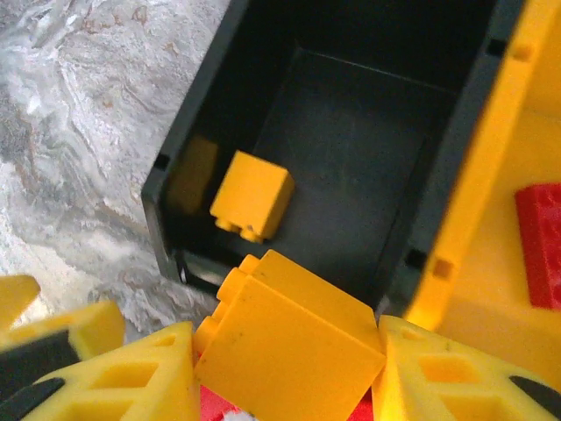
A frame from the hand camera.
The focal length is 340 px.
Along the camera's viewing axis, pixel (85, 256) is 238mm out.
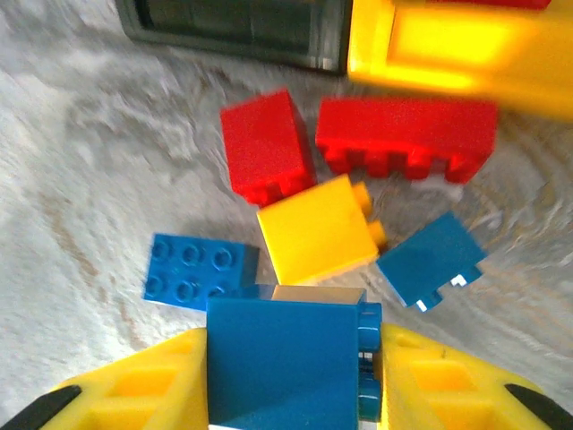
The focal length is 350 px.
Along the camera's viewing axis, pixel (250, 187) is 144mm out.
